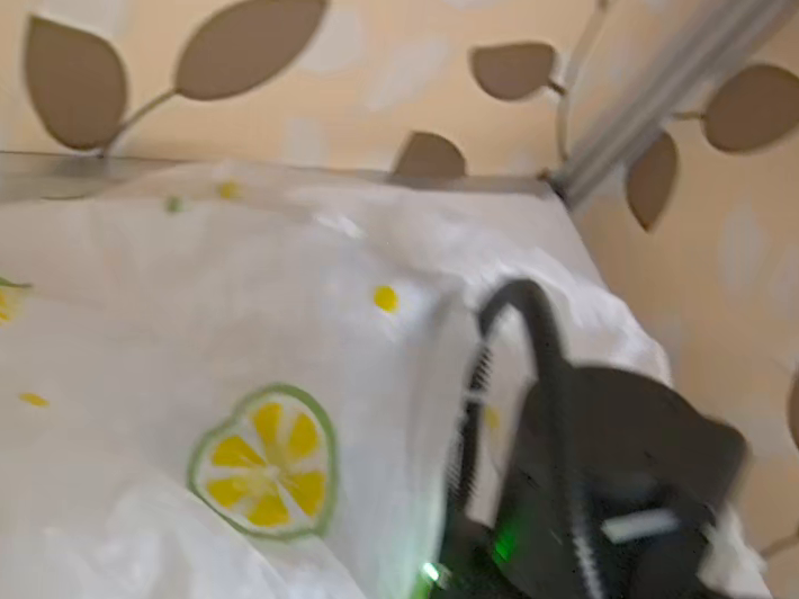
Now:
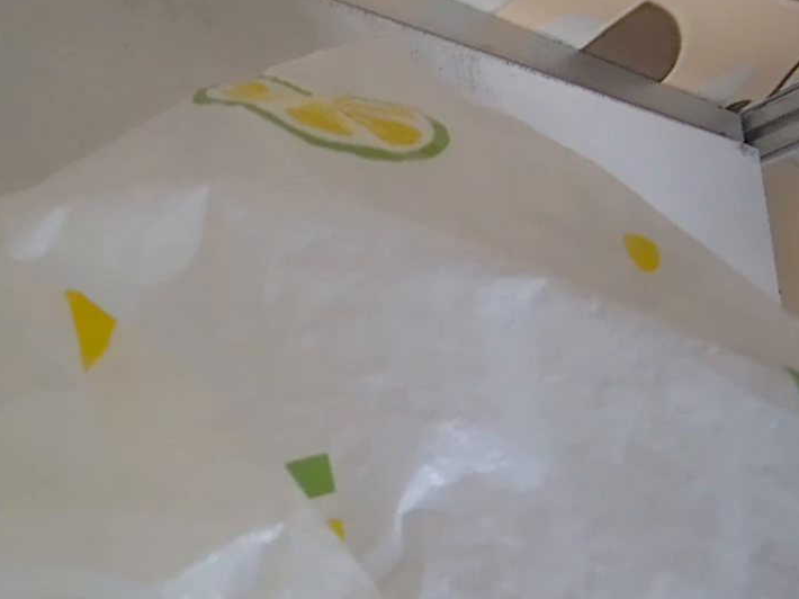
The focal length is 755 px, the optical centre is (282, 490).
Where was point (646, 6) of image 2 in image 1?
[415, 134]
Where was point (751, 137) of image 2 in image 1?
[559, 191]
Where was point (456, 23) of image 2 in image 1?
[291, 176]
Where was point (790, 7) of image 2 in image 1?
[515, 105]
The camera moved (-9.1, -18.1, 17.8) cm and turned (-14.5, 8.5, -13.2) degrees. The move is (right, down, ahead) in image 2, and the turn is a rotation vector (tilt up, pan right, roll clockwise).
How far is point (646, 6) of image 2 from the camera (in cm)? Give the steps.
In image 1: (415, 134)
Lens distortion: small, but non-square pixels can throw off triangulation
Estimated depth ≈ 40.8 cm
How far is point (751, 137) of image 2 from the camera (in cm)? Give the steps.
In image 1: (559, 191)
Lens distortion: small, but non-square pixels can throw off triangulation
Estimated depth ≈ 57.6 cm
